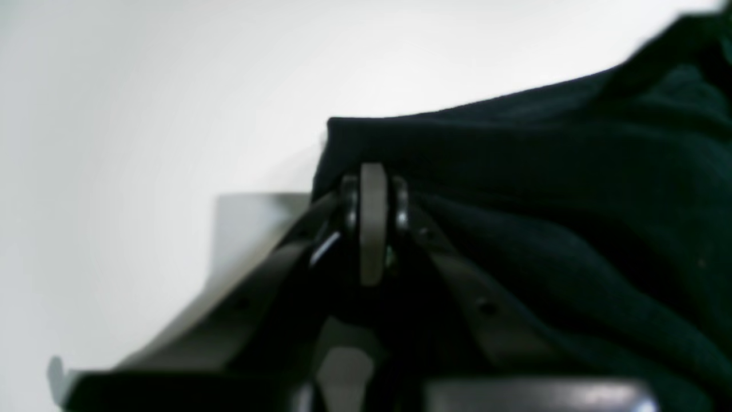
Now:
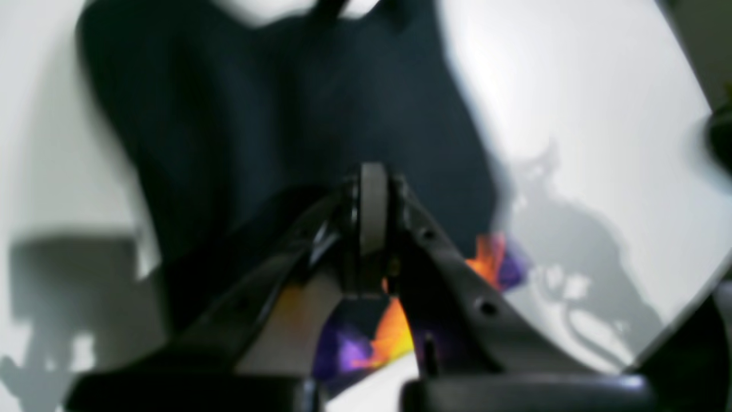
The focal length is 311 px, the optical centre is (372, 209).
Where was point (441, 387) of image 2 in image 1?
on the gripper
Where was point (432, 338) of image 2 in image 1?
on the gripper
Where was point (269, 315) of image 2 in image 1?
on the gripper
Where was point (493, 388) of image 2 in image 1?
on the gripper
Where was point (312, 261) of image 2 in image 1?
on the gripper
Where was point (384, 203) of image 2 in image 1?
on the gripper
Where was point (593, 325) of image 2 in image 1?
out of view
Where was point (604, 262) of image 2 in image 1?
out of view
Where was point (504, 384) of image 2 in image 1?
on the gripper
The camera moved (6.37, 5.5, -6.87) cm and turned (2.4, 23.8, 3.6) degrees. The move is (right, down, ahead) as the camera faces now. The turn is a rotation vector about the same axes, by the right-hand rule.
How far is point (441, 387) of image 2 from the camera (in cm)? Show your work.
In image 1: it moves with the camera, so can't triangulate
Depth by eye ≈ 3.9 cm
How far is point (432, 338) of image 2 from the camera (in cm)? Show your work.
In image 1: it moves with the camera, so can't triangulate
Depth by eye ≈ 7.6 cm
